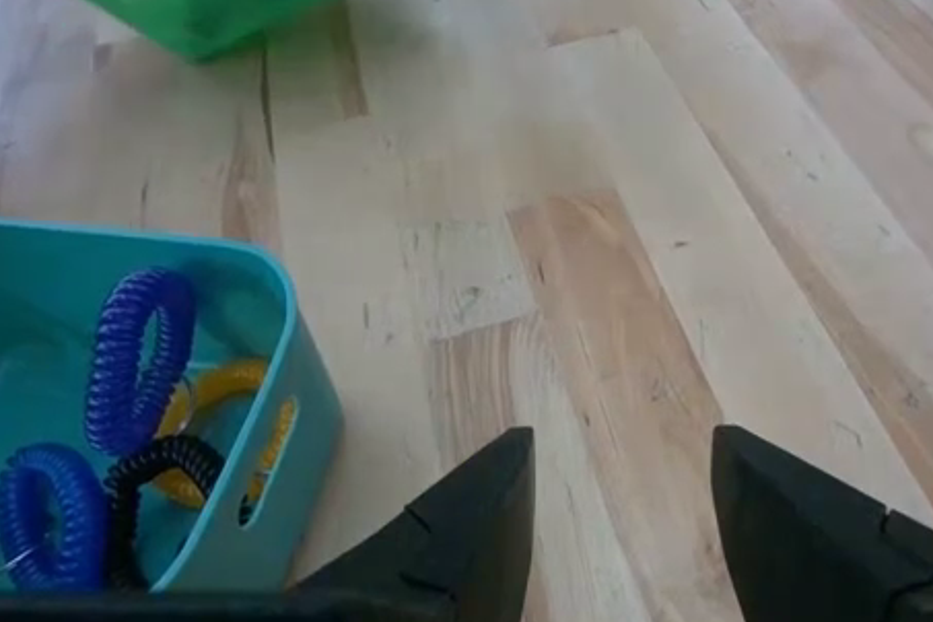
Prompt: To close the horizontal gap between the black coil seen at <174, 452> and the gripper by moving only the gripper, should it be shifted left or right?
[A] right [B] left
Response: B

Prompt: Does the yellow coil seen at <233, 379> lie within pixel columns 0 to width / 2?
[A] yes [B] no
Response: A

